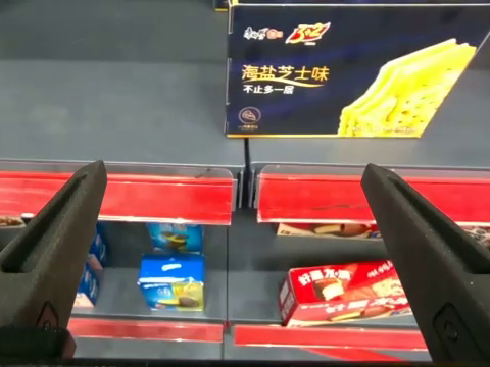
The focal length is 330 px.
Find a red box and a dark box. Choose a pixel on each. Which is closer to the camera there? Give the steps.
Red box: pixel (336, 291), depth ≈ 48.0 cm
Dark box: pixel (357, 70), depth ≈ 21.7 cm
Depths: 21.7 < 48.0
Closer to the camera: dark box
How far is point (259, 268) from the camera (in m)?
0.605
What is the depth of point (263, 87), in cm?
22.7
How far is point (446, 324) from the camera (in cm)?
7.9
